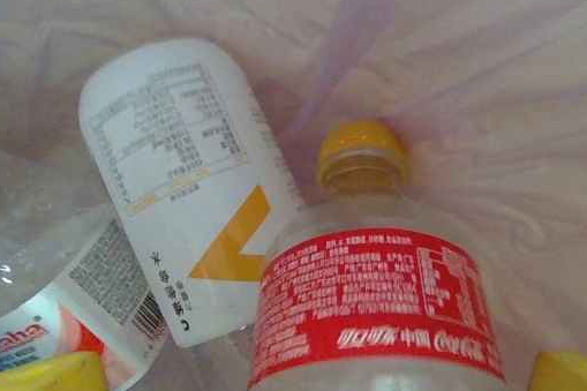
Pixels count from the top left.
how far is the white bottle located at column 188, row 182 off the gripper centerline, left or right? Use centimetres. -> left by 4.2 centimetres
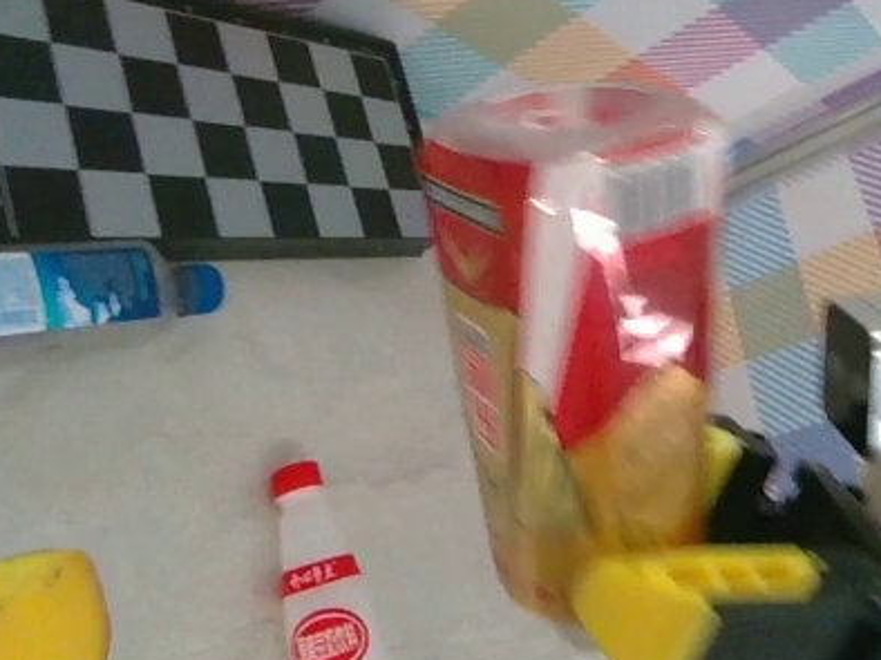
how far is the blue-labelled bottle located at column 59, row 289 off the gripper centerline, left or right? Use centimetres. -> left by 23.5 centimetres
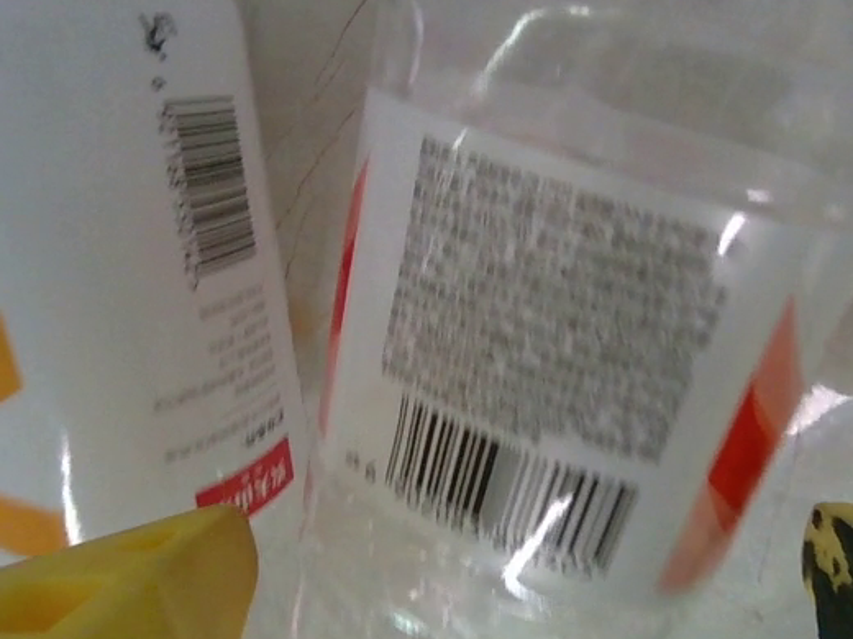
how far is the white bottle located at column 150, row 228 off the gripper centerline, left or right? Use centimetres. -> left by 5.6 centimetres
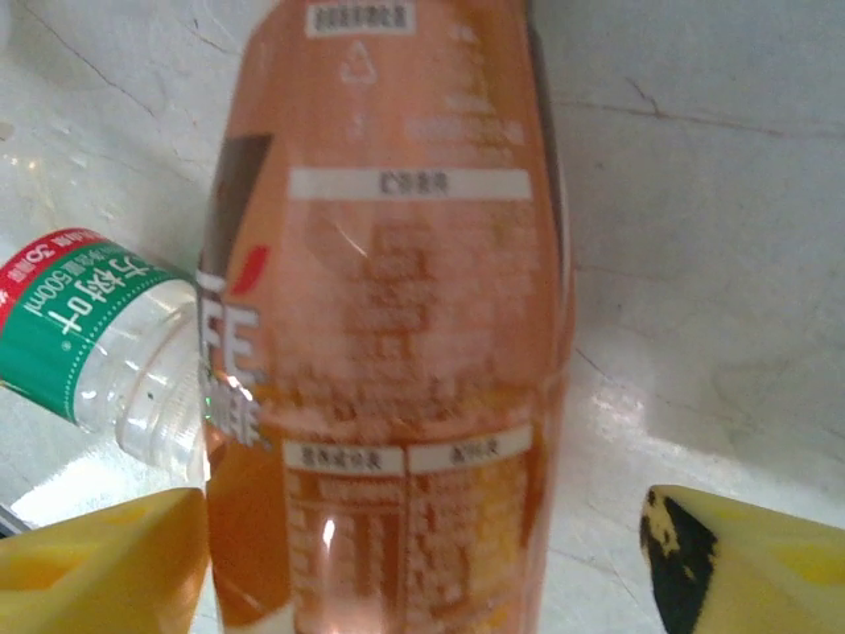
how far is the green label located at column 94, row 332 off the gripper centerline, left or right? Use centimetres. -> left by 6.9 centimetres
